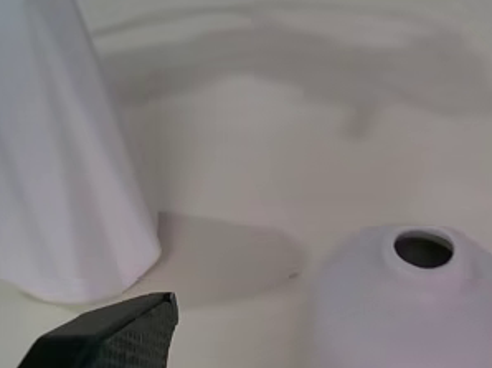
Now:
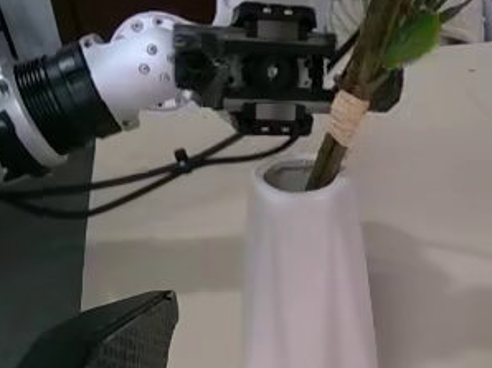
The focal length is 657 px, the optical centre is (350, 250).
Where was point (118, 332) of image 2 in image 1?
on the gripper
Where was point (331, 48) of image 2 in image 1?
out of view
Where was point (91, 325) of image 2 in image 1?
on the gripper
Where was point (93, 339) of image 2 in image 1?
on the gripper
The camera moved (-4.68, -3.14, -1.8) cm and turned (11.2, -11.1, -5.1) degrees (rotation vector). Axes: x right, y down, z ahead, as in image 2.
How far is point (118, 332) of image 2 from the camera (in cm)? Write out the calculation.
In image 1: it moves with the camera, so can't triangulate
Estimated depth: about 7.8 cm
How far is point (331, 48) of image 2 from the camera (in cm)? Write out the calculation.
In image 1: out of view, so can't triangulate
Estimated depth: about 31.3 cm
